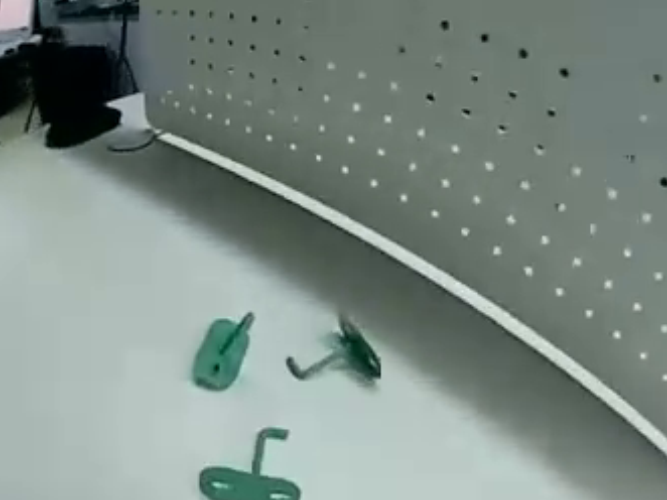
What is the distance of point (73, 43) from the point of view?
221.9cm

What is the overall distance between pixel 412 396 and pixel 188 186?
10.49 inches

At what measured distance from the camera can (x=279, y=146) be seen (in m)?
0.36

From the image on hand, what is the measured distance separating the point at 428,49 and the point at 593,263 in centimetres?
16.6

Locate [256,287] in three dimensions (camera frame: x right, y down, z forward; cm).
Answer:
(-5.1, 2.5, 27.9)

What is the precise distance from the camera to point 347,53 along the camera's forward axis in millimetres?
282

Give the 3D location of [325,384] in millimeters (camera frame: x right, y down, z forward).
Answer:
(-3, 73, 226)

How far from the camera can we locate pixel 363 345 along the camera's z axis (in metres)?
0.23

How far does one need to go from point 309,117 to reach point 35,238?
0.788 ft

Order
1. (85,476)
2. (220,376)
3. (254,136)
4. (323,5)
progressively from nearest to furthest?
1. (85,476)
2. (220,376)
3. (323,5)
4. (254,136)

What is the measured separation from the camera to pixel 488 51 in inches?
8.93

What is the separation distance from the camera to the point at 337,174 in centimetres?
33.5

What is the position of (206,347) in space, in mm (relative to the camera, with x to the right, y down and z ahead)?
(-69, 53, 220)

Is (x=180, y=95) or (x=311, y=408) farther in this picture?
(x=180, y=95)

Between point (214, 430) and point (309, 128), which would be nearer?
point (214, 430)

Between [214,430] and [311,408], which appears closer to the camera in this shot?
[214,430]

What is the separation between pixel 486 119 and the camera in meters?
0.25

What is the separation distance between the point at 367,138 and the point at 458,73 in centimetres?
8.6

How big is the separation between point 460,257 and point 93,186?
326 mm

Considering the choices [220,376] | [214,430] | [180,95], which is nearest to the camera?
[214,430]

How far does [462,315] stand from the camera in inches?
11.64

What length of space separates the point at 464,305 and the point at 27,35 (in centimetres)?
69.8

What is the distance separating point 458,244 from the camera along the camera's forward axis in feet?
0.98
